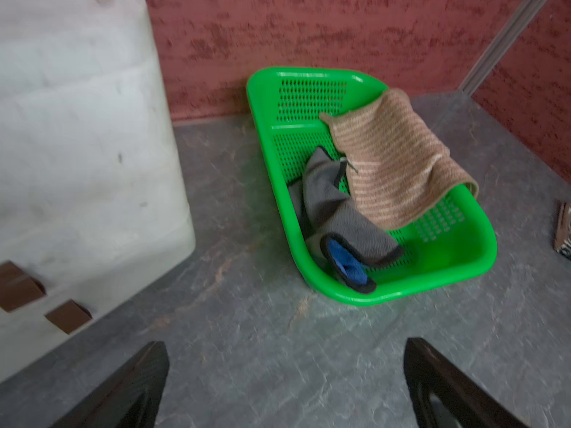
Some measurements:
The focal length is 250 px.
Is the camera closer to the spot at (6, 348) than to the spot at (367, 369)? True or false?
True
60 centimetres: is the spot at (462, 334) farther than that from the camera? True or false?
False
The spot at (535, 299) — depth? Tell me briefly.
About 38.5 centimetres from the camera.
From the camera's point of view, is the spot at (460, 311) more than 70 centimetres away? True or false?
False
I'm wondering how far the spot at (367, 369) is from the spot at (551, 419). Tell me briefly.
Straight line: 23.1 centimetres.
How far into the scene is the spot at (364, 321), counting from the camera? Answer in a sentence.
I'd estimate 31.9 centimetres.
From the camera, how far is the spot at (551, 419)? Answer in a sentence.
It's 29.8 centimetres away.
